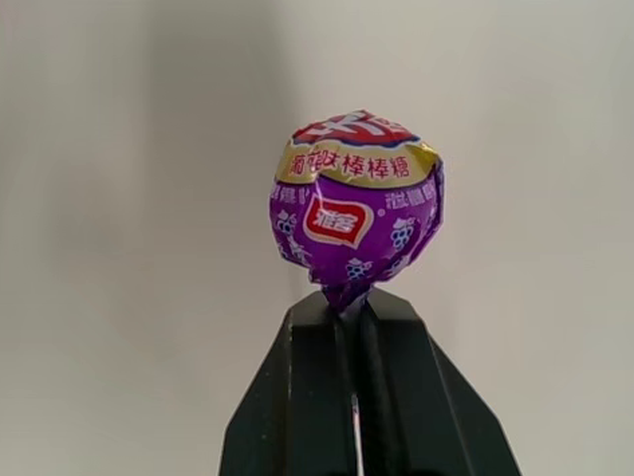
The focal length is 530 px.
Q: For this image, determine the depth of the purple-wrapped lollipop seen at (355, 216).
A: 8.1 centimeters
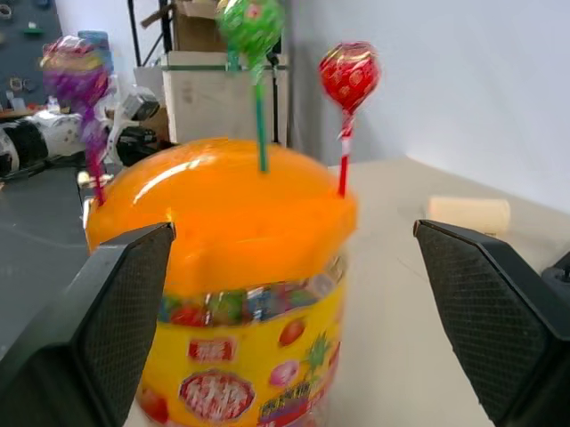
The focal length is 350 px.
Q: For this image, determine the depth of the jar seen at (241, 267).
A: 13.5 centimeters
